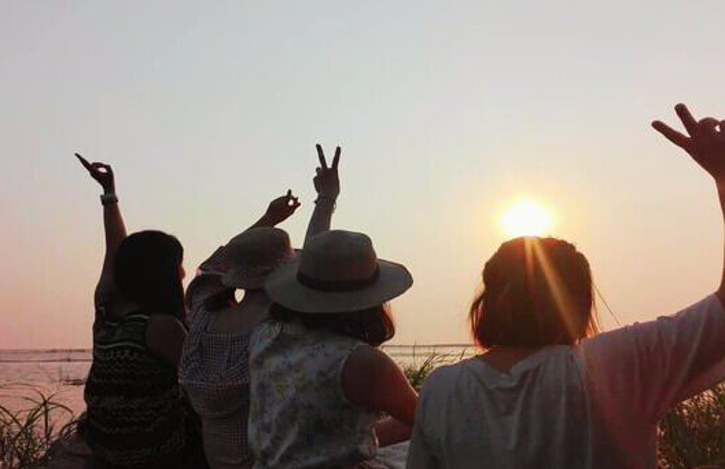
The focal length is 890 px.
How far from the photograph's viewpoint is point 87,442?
4.48m

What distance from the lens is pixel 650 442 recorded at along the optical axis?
1.96 meters

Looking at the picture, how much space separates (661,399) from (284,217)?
121 inches

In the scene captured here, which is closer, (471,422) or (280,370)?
(471,422)

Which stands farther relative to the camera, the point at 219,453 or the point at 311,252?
the point at 219,453

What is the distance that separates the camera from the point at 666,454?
17.2 ft

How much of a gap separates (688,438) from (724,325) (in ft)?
12.5

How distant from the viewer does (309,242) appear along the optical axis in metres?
2.91

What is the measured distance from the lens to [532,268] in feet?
7.02

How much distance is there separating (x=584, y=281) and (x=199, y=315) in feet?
6.46

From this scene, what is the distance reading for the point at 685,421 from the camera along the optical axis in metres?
5.64

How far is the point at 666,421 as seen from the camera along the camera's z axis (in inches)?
223

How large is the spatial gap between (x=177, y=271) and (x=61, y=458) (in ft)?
4.66

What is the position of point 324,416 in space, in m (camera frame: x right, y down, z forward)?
(-0.12, 0.55, 2.70)

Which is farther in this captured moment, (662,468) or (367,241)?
(662,468)

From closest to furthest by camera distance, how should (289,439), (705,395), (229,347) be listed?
(289,439), (229,347), (705,395)

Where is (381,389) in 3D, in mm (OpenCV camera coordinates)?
(55, 461, 2635)

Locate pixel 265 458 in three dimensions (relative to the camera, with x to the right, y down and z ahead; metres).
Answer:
(-0.31, 0.72, 2.86)

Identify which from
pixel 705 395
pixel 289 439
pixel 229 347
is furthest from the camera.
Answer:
pixel 705 395

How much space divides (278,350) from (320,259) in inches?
12.5

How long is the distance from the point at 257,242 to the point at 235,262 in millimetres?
118

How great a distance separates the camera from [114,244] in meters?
4.92

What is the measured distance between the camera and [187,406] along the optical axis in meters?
4.18
